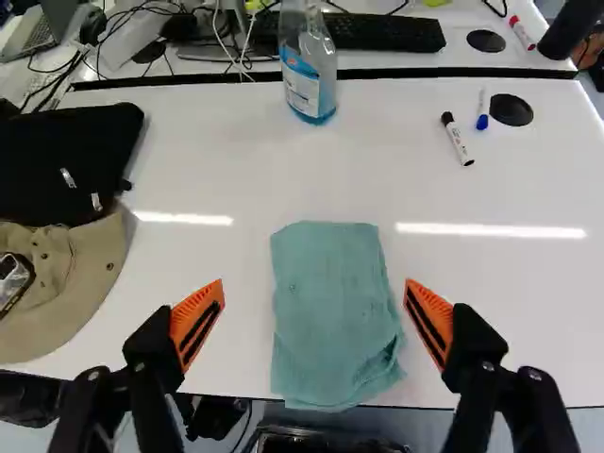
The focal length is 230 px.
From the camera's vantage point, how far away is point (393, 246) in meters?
0.350

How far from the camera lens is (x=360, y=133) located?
1.431 feet

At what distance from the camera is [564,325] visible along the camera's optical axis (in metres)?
0.297

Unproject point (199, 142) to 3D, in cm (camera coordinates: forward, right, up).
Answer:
(44.6, -22.1, 18.5)

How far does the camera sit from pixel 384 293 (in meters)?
0.305

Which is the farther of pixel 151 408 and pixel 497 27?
pixel 497 27

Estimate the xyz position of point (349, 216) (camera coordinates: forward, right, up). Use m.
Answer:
(0.373, 0.065, 0.030)

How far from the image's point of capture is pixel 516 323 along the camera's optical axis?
302 mm

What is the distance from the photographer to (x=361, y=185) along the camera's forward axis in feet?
1.290

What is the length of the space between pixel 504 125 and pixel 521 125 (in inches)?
1.27

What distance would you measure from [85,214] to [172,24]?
20.07 inches

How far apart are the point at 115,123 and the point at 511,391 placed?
643 millimetres

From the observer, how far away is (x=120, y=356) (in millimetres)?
312

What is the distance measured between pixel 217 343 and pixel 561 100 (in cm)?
79.3

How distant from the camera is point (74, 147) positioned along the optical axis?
15.57 inches

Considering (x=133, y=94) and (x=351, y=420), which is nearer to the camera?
(x=133, y=94)
